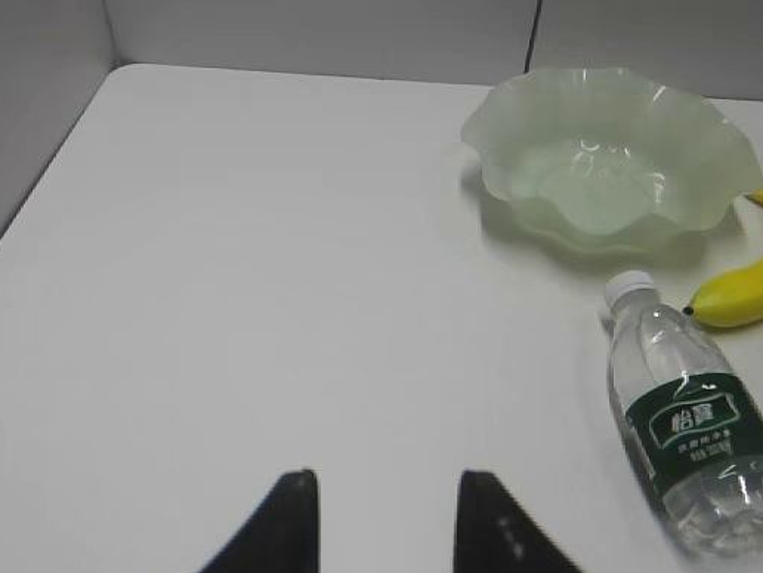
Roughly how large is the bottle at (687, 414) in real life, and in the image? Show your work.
Physical size ≈ 18.7 cm
Edges: (615, 278), (758, 546)
Size in the image = √((758 − 615)² + (546 − 278)²) = 304 px
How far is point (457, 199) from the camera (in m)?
0.579
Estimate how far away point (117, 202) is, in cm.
56.6
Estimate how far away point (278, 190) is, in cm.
58.2
